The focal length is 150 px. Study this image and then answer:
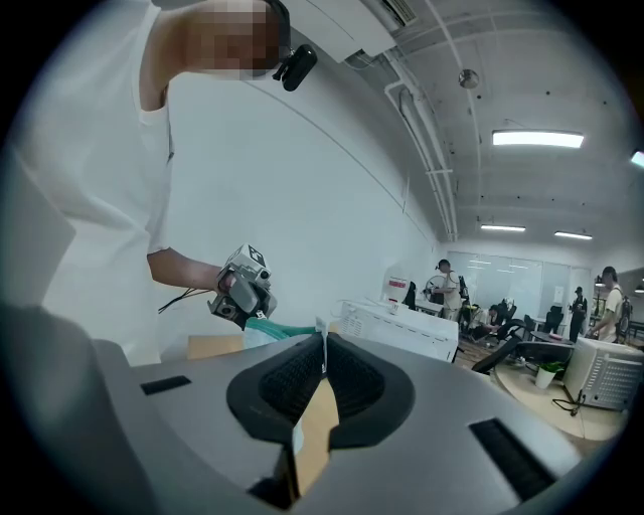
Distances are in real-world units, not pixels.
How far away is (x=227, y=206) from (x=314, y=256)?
2.089 ft

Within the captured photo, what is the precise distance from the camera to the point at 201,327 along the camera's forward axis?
58.2cm

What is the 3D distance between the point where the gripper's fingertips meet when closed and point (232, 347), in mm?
618

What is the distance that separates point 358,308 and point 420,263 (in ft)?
9.62

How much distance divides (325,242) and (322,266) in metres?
0.18

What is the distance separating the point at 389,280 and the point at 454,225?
9.911ft

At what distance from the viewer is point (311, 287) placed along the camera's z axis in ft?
3.59

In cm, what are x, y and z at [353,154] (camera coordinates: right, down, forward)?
(26.4, -95.5, 123.0)

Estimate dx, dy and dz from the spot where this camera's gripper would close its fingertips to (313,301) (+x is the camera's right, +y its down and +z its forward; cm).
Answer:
(-8.1, 27.6, 101.3)

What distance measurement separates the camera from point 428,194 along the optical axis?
2.95 meters

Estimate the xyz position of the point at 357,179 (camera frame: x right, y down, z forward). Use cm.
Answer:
(30.2, -72.6, 129.9)

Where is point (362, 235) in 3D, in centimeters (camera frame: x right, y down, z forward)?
(36.3, -21.2, 142.8)

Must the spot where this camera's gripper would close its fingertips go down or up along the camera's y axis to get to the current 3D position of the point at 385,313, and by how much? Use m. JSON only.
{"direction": "down", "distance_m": 0.163}

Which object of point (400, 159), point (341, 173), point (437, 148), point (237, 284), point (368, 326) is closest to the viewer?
point (237, 284)

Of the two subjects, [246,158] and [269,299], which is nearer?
[269,299]

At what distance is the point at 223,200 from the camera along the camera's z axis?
65.8cm

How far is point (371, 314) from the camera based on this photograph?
544 mm

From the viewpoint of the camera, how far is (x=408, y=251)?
2.30 metres

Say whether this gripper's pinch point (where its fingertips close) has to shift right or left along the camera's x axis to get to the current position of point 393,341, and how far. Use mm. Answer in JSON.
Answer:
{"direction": "right", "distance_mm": 240}

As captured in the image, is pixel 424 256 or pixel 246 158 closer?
pixel 246 158

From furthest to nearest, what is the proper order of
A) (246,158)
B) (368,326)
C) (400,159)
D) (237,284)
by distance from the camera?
(400,159) > (246,158) > (368,326) > (237,284)

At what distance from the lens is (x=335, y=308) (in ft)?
4.23

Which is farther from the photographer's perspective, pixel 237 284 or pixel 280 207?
pixel 280 207

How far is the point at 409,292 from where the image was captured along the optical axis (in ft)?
7.65

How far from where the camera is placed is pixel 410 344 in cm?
41.3

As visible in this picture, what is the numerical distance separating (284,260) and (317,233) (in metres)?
0.31

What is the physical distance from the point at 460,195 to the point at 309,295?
4.63 meters
